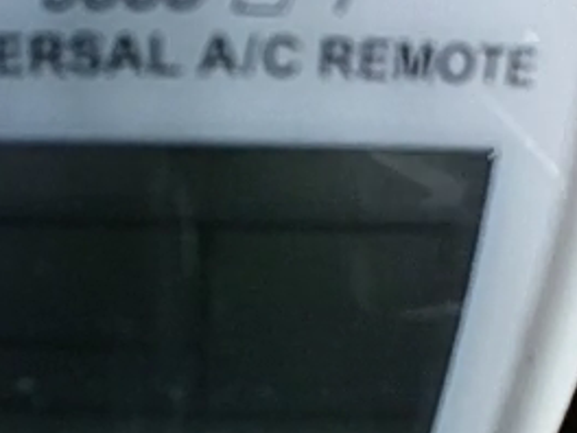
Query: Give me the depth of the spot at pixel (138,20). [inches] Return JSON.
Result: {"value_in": 1.6}
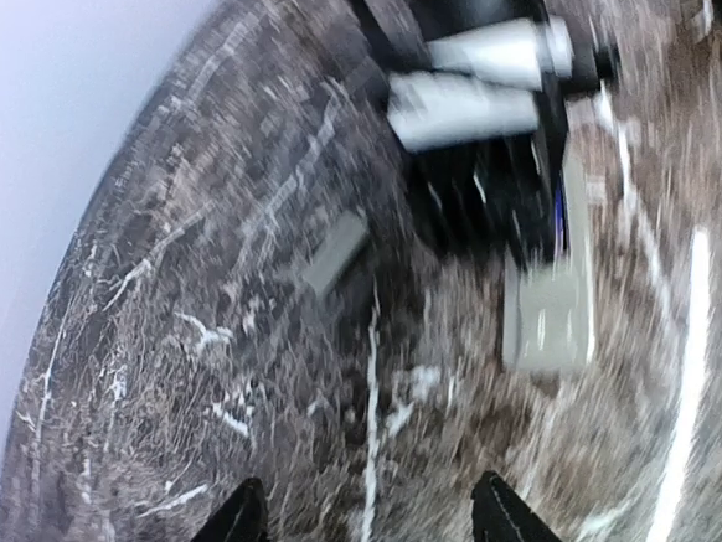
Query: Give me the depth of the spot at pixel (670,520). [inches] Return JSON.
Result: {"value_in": 5.8}
